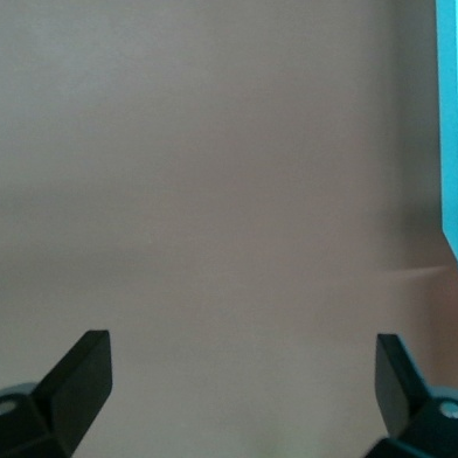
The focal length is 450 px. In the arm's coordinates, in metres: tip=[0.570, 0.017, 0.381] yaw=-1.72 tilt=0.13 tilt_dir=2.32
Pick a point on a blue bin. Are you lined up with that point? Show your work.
Blue bin: at (449, 108)
Going straight down, the gripper lands at: (291, 159)
Offset right in the picture ≈ 0.161 m
Offset up in the picture ≈ 0.064 m
Picture right, in the arm's axes = (cos(yaw), sin(yaw)) = (cos(-1.72), sin(-1.72)) = (-0.149, -0.989)
Picture up, in the arm's axes = (-sin(yaw), cos(yaw)) = (0.989, -0.149)
Move = offset right × picture right + offset up × picture up = 0.161 × (-0.149, -0.989) + 0.064 × (0.989, -0.149) = (0.039, -0.169) m
Goal = tip + move = (0.570, 0.017) + (0.039, -0.169) = (0.609, -0.152) m
Length of the move = √(0.039² + (-0.169)²) = 0.173 m
Lined up (within 0.02 m)? 0.173 ≥ 0.02, so no
